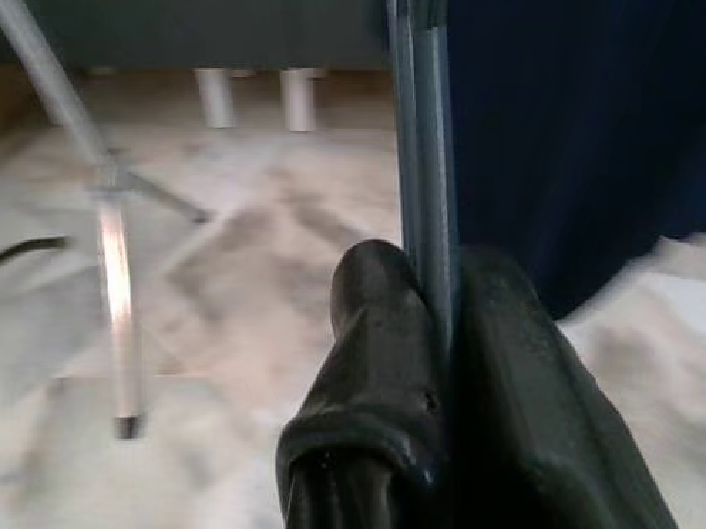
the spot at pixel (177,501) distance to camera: 769 millimeters
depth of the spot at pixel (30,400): 859 millimeters
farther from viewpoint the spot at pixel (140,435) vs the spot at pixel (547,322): the spot at pixel (140,435)
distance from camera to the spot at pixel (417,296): 77 millimeters
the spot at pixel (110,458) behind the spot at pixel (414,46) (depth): 724 millimeters
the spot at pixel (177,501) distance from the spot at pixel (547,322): 806 millimeters
